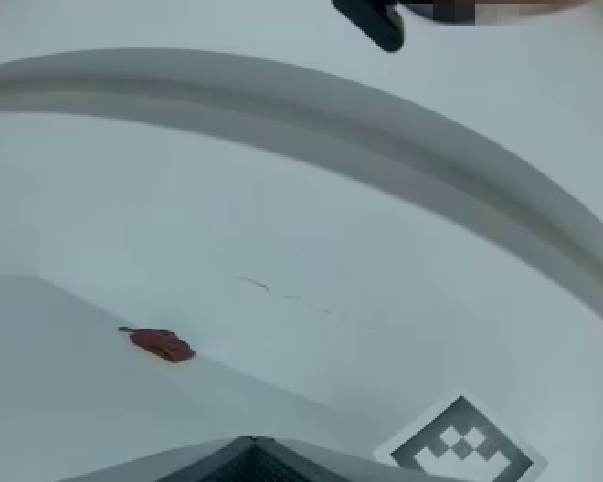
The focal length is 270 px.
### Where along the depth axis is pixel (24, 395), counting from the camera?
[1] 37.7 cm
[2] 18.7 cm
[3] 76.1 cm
[2]

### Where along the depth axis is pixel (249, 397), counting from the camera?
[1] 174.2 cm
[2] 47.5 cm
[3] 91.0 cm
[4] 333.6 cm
[2]

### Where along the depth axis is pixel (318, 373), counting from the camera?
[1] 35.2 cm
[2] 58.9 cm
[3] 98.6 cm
[2]

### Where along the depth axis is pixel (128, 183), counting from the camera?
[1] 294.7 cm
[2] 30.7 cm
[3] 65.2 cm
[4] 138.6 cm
[3]

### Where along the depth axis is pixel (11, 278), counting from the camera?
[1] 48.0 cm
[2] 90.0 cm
[1]

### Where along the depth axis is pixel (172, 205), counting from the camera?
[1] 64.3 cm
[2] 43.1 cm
[1]

